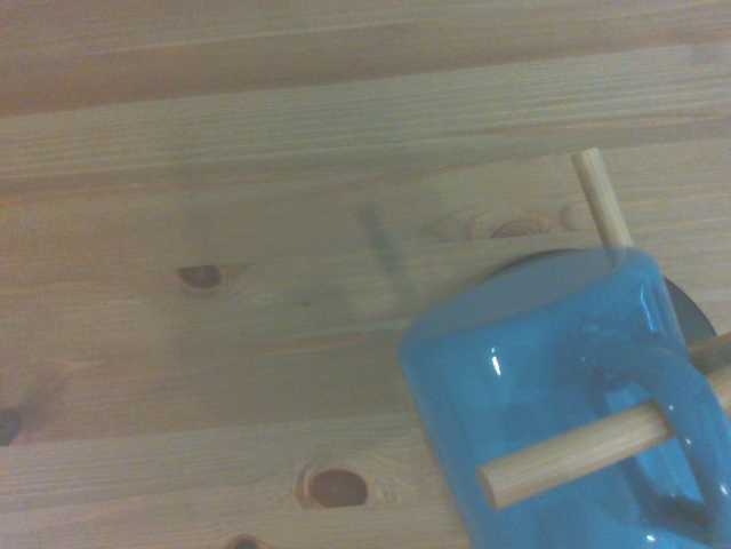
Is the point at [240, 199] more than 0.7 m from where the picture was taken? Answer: no
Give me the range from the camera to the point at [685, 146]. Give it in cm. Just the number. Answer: 40.0
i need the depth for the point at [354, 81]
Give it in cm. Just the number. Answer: 41.8
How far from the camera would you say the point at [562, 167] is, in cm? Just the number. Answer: 40.2
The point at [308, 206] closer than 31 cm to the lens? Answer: no
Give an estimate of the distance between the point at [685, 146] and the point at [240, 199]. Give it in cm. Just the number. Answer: 25.9
